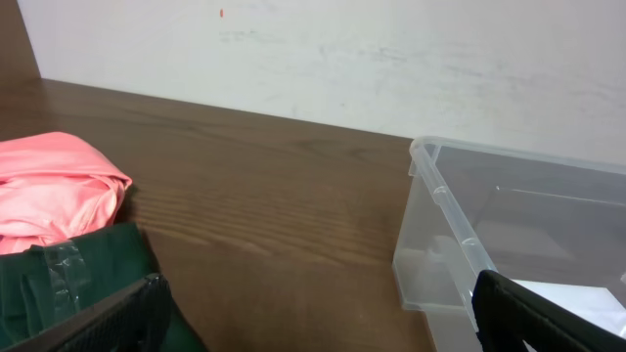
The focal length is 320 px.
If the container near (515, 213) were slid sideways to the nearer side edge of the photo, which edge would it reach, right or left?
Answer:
right
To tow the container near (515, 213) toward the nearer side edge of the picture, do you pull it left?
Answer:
no
